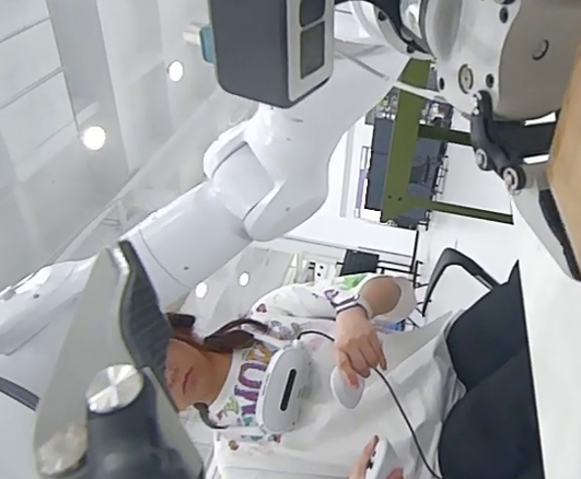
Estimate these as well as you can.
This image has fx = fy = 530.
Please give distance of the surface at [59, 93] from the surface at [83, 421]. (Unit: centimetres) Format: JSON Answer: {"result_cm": 573.0}
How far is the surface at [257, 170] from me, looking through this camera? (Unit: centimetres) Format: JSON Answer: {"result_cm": 54.2}
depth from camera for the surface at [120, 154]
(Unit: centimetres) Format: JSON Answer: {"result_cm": 587.4}
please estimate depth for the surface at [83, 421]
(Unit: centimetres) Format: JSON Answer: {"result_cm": 9.0}
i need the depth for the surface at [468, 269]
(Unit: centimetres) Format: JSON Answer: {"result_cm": 107.0}
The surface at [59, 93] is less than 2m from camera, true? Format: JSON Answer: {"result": false}
